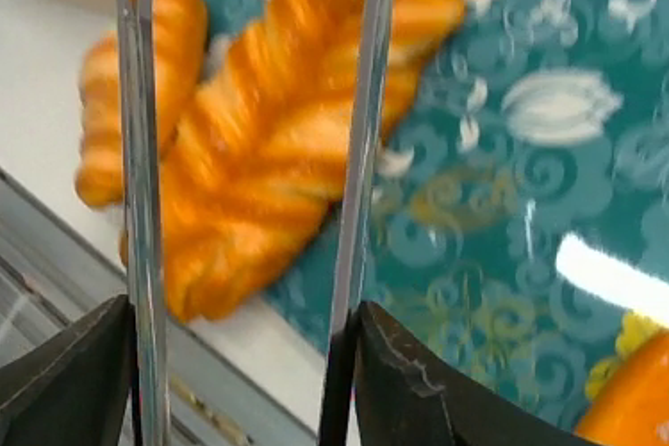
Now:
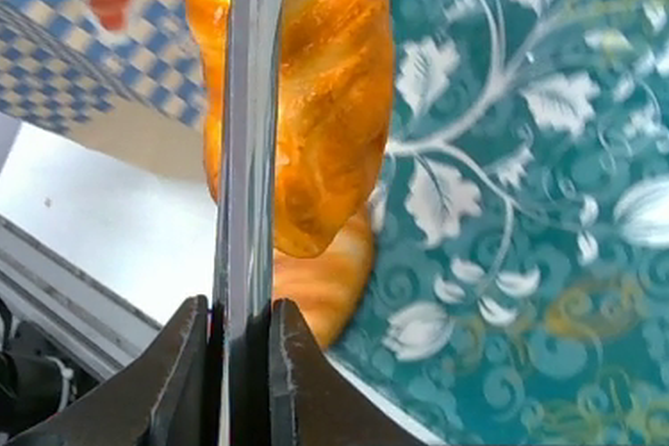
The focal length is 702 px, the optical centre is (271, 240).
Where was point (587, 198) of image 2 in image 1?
[478, 82]
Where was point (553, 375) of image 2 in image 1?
[408, 262]
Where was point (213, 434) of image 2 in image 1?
moved
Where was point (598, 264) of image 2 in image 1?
[476, 154]
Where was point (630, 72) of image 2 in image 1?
out of view
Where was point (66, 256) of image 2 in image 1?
out of view
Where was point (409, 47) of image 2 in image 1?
out of view
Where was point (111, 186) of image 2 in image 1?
out of view
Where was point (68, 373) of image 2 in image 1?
out of view
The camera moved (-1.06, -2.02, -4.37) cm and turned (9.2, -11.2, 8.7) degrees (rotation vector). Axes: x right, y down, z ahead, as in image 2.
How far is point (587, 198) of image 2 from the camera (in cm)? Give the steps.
Match in image 1: (478, 82)
Lens distortion: small
Corrected for the turn = (478, 82) rotated by (-9.2, 11.2, -8.7) degrees = (610, 148)
Parallax in y = 148 - 198 = -50 px
Pixels from centre = 148 - 240 = -92 px
Depth = (focal length * move down - pixels from centre * move ahead) / parallax = (702 * (-2.02) - (-92) * (-4.37)) / (-50) = (-1418.04 - 402.04) / (-50) = -1820.08 / (-50) = 36.4 cm
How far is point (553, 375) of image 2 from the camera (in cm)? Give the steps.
Match in image 1: (408, 262)
Lens distortion: small
Corrected for the turn = (408, 262) rotated by (-9.2, 11.2, -8.7) degrees = (572, 347)
Parallax in y = 347 - 375 = -28 px
Pixels from centre = 347 - 240 = 107 px
Depth = (focal length * move down - pixels from centre * move ahead) / parallax = (702 * (-2.02) - 107 * (-4.37)) / (-28) = (-1418.04 - (-467.59)) / (-28) = -950.45 / (-28) = 33.9 cm
